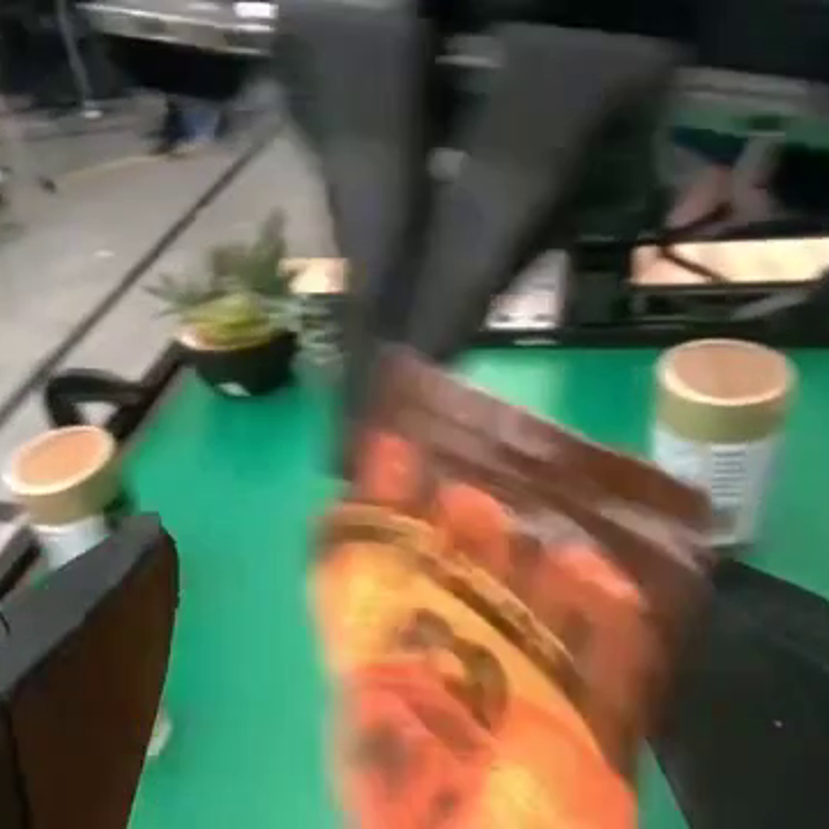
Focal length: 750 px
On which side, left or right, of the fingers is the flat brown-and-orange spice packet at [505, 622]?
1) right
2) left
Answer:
1
